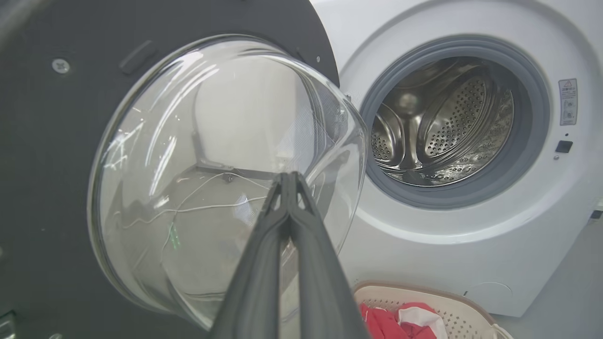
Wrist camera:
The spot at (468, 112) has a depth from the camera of 74.3 cm.
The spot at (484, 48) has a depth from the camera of 36.7 cm.
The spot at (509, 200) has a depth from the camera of 45.9 cm.
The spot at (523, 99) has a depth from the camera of 39.6 cm.
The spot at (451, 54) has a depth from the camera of 38.8 cm.
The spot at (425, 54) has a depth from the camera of 39.6 cm.
